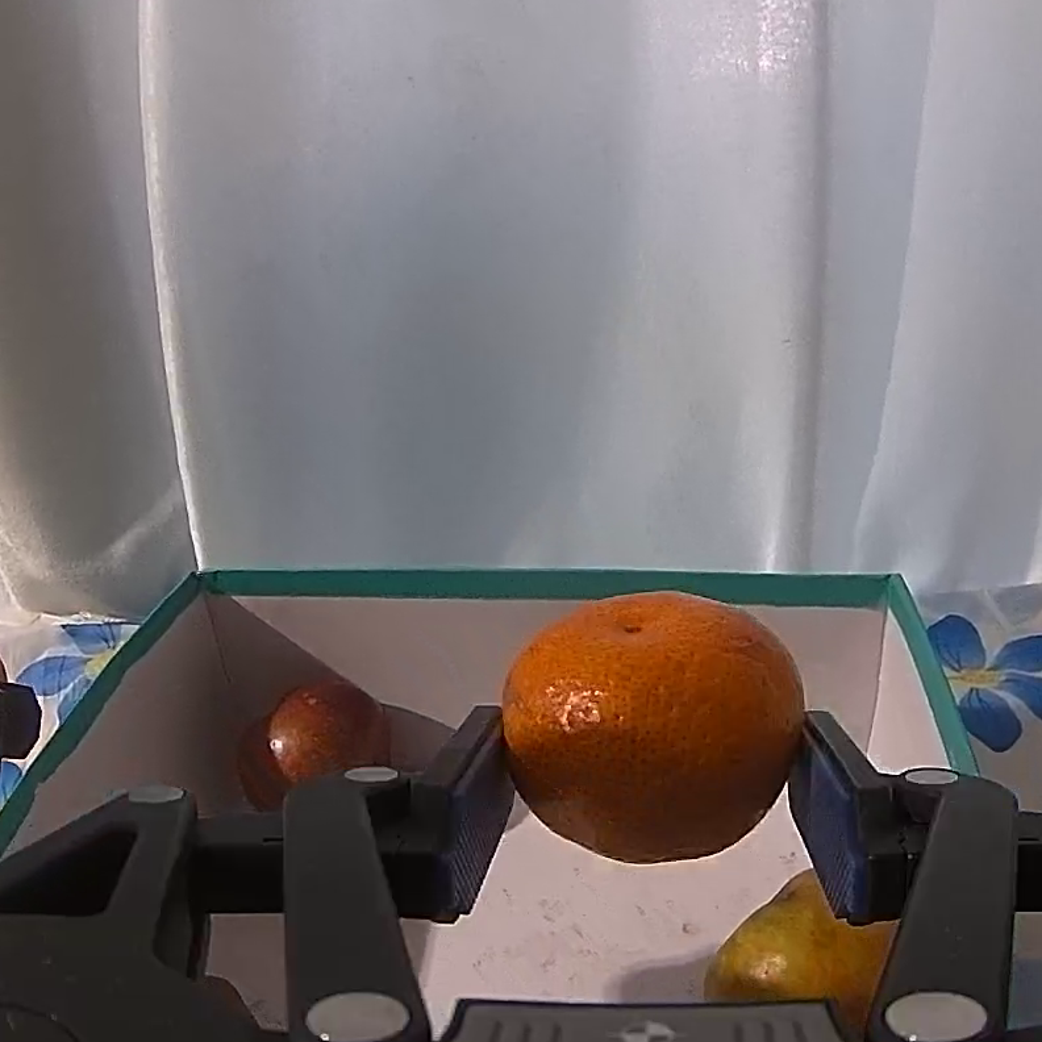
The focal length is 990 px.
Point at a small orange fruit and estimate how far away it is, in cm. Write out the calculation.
Location: (651, 716)
Opposite edges: (503, 727), (801, 727)
Size in pixels = 801 - 503 = 298 px
True size ~ 3.9 cm
Distance from the camera = focal length * true size / size in pixels = 990 * 3.9 / 298 = 13.0 cm
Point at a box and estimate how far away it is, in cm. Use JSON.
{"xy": [565, 924], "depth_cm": 33.7}
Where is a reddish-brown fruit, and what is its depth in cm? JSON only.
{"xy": [322, 728], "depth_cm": 34.7}
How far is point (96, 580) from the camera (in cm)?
47.6
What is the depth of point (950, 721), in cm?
27.7
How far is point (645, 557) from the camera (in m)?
0.502
